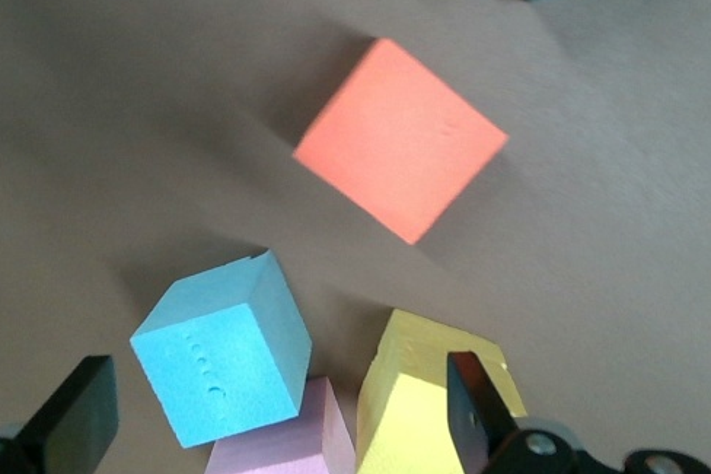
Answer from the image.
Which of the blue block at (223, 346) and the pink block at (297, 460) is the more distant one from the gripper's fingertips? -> the pink block
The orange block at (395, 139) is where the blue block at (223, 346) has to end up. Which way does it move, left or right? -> right
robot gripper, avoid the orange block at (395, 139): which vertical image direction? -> down
